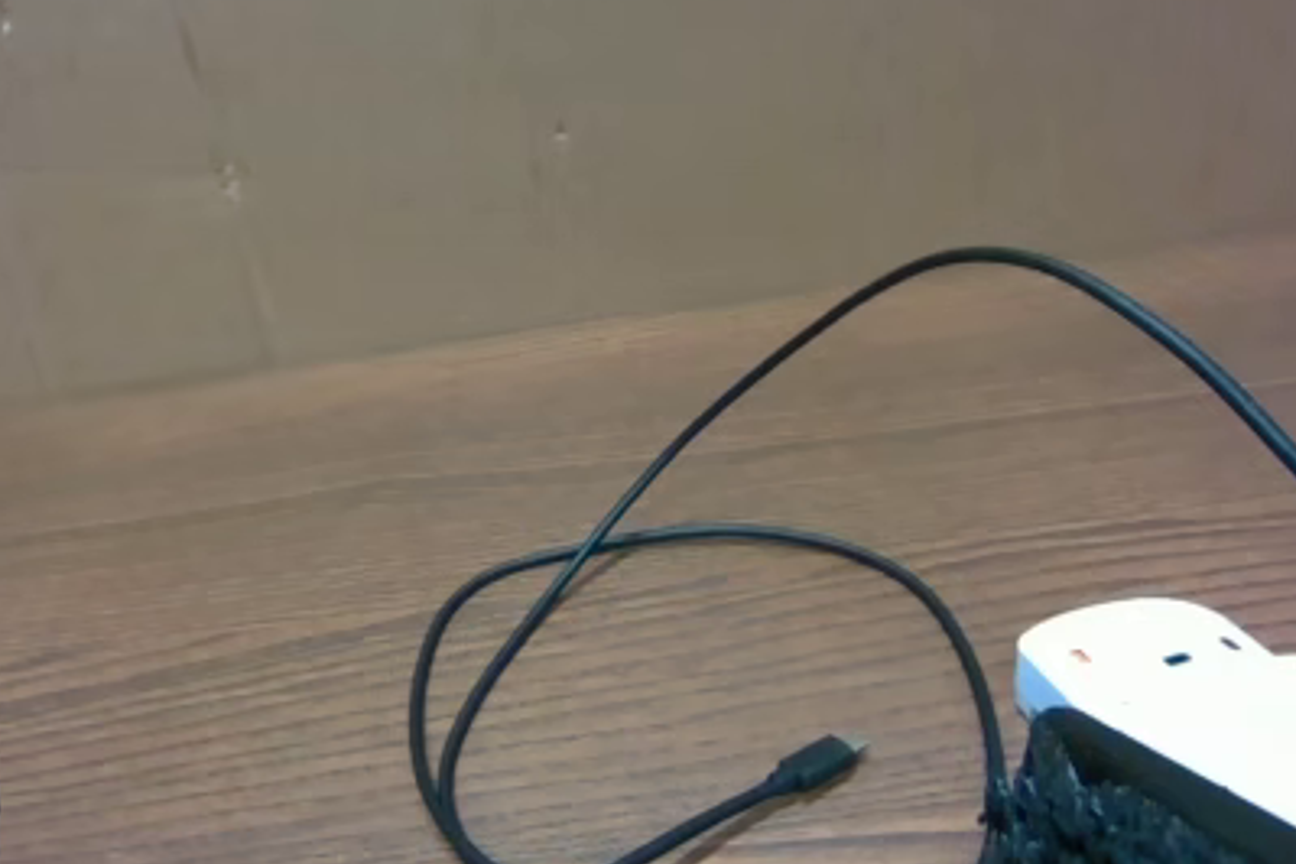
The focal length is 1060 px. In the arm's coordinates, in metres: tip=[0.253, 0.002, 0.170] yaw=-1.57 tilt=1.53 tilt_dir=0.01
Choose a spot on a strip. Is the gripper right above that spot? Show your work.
Strip: at (1252, 712)
Going straight down, the gripper lands: below the picture
Gap right in the picture ≈ 0.154 m
Gap up in the picture ≈ 0.113 m
Picture right, in the arm's axes = (cos(yaw), sin(yaw)) = (cos(-1.57), sin(-1.57)) = (0.001, -1.000)
Picture up, in the arm's axes = (-sin(yaw), cos(yaw)) = (1.000, 0.001)
Move = gap right × picture right + gap up × picture up = 0.154 × (0.001, -1.000) + 0.113 × (1.000, 0.001) = (0.113, -0.154) m
Goal = tip + move = (0.253, 0.002) + (0.113, -0.154) = (0.366, -0.152) m
Distance to move = √(0.113² + (-0.154)²) = 0.191 m
Lined up (within 0.02 m)? 0.191 ≥ 0.02, so no
